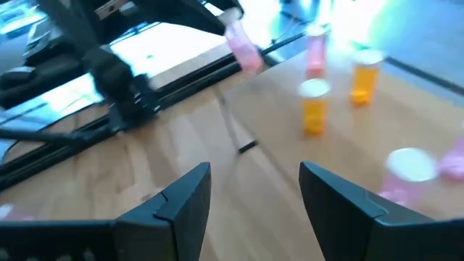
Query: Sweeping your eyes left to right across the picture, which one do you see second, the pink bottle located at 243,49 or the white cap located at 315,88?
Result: the white cap
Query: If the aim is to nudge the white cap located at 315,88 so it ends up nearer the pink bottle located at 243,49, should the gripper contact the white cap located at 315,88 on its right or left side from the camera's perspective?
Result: right
